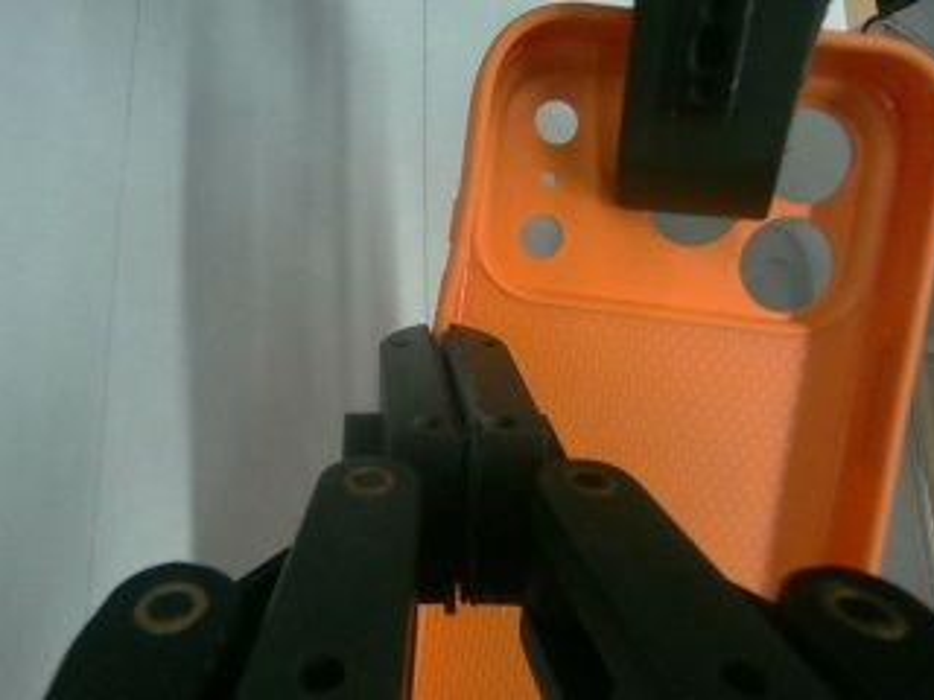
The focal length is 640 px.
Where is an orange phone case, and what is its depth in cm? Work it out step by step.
Location: (716, 386)
Opposite edges: (452, 250), (920, 333)
Apparent size = √((920 - 452)² + (333 - 250)²) = 475 px
Physical size ≈ 6.6 cm
Distance = focal length · physical size / apparent size = 640 · 6.6 / 475 = 8.9 cm
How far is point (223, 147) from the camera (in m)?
0.18
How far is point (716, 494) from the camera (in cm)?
9.9
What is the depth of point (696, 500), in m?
0.10
